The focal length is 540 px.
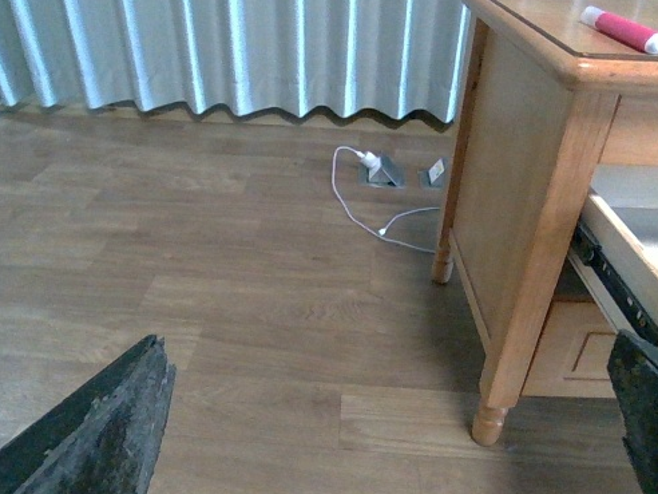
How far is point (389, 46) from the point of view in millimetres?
1583

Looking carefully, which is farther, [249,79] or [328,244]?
[249,79]

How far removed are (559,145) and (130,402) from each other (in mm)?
447

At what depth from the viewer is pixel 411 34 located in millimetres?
1551

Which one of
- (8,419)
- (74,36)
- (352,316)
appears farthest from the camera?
(74,36)

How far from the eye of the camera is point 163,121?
5.585ft

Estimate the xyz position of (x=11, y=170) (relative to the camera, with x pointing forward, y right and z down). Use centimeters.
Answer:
(138.8, -83.0, -19.9)

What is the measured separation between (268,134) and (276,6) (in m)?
0.365

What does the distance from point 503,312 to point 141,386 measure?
21.92 inches

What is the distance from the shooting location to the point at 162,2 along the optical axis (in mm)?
1525

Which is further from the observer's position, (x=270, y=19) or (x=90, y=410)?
(x=270, y=19)

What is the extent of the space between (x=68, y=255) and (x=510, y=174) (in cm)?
88.0

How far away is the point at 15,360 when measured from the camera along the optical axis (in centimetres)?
83.5

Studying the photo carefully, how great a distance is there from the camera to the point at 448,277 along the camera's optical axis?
1.021 m

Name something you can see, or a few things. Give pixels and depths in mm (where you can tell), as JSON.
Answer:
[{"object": "white cable", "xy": [381, 230]}, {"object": "cabinet leg", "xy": [488, 423], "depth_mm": 685}]

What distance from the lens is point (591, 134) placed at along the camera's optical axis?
44.3 centimetres

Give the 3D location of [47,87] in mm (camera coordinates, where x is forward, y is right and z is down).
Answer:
(1670, -884, -500)

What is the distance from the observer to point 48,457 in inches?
2.66
